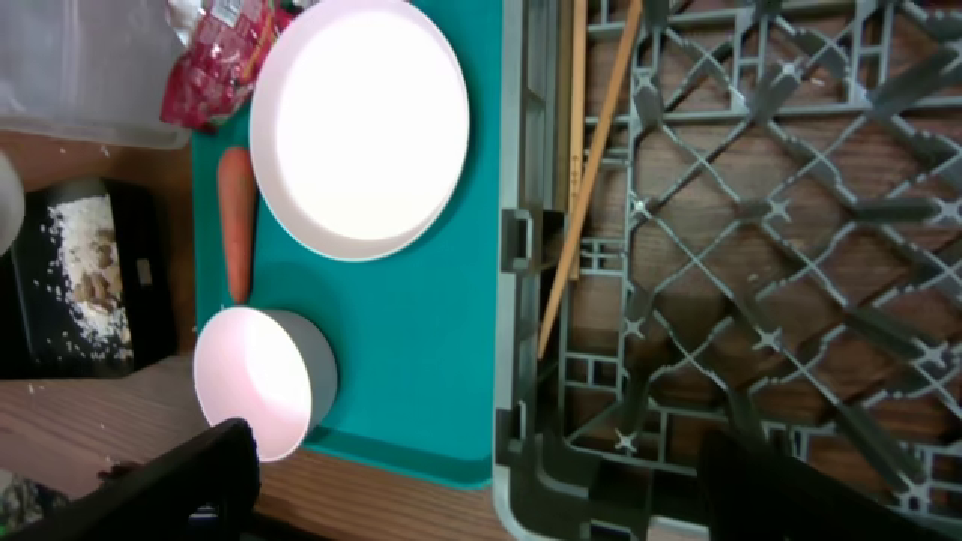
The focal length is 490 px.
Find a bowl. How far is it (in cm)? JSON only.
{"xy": [265, 367], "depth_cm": 41.7}
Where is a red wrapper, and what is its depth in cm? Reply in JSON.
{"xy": [215, 69], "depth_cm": 38.8}
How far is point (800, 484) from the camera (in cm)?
6.7
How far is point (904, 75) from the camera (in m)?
0.233
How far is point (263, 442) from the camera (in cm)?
38.7
